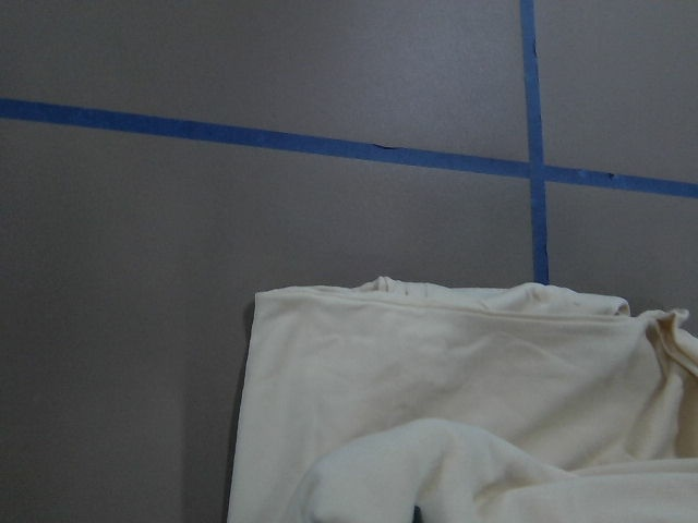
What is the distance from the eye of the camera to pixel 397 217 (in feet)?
0.930

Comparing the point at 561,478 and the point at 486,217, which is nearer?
the point at 561,478

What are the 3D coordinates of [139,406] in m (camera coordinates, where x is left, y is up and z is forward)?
(0.099, -0.067, 0.239)

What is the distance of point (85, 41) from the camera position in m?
0.264

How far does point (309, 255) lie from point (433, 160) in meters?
0.093

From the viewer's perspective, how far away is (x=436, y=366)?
258mm

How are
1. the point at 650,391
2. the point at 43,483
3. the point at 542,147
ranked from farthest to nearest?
the point at 542,147, the point at 650,391, the point at 43,483

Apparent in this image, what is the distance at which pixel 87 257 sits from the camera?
24.6cm

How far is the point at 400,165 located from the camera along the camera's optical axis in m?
0.290

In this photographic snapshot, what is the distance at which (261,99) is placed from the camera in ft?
0.914

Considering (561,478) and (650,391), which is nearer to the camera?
(561,478)

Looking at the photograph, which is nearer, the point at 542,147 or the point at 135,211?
the point at 135,211

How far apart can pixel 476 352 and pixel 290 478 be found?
0.112 m

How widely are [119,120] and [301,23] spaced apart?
116 mm

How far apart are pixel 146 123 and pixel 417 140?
0.148 m

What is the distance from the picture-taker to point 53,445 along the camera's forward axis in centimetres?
22.9

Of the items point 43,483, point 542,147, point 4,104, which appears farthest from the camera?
point 542,147

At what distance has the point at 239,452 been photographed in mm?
239

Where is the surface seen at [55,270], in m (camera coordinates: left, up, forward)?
(0.141, -0.003, 0.242)

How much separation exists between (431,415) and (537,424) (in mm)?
59

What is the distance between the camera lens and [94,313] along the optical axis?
24.2cm

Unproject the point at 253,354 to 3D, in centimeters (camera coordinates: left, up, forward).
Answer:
(4.7, -4.4, 24.7)

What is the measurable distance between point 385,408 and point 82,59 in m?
0.236
